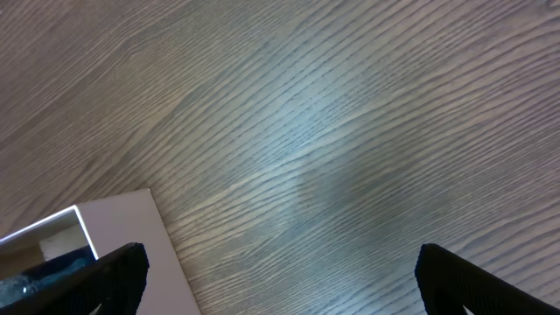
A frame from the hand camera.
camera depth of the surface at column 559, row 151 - 26.8 cm
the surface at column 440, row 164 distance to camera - 28.8 cm
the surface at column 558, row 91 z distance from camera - 26.7 cm
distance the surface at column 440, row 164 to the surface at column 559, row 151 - 10.5 cm
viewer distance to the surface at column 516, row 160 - 27.5 cm
